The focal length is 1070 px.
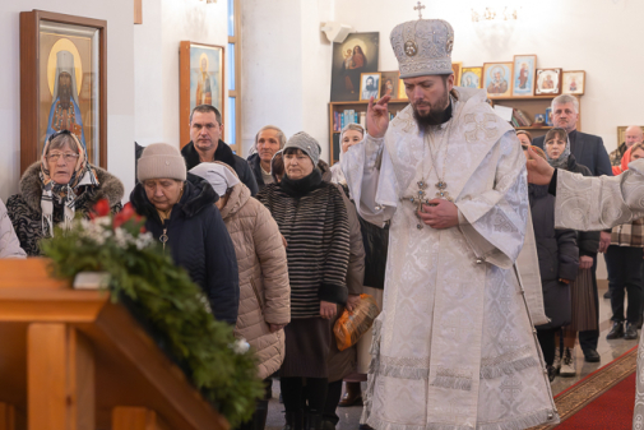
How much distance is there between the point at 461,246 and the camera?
3.96m

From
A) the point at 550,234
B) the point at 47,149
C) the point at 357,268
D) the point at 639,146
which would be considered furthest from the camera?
the point at 639,146

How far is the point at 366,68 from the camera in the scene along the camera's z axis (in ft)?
47.8

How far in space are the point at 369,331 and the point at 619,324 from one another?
14.1ft

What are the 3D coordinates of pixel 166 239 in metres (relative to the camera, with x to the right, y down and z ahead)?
(-0.64, 0.10, 4.42)

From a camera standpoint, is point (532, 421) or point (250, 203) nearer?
point (532, 421)

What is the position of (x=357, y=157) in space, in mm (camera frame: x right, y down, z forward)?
(140, -224, 4173)

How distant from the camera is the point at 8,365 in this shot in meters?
1.68

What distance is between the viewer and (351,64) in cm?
1461

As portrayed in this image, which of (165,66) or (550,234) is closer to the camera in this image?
(550,234)

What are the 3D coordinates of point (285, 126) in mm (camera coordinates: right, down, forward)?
(-480, -1146, 13961)

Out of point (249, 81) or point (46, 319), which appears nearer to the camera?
point (46, 319)

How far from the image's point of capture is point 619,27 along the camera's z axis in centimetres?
1331

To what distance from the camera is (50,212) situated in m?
4.79

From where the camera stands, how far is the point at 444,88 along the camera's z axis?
4.08 metres

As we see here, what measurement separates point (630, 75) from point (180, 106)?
5704mm

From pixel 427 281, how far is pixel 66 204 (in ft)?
5.75

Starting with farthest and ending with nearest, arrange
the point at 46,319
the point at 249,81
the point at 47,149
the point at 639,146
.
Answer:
the point at 249,81, the point at 639,146, the point at 47,149, the point at 46,319

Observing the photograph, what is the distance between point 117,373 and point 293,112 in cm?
1236

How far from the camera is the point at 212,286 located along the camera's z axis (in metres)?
4.43

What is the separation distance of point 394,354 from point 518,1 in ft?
34.8

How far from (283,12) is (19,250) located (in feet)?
31.9

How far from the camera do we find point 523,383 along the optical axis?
395 cm
